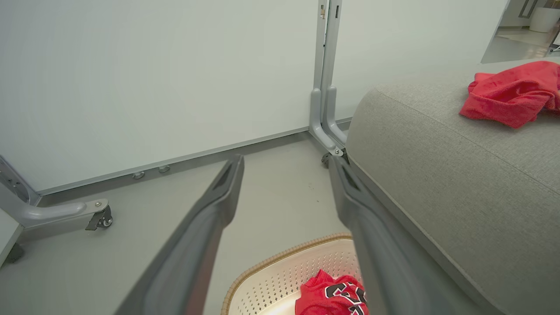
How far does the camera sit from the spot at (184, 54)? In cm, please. About 57.1 cm
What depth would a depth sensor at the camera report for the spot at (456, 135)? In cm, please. About 38.1 cm
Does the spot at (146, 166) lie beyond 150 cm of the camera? Nope
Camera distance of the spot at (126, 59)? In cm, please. About 52.5 cm
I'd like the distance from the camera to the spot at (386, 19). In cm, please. About 74.1 cm
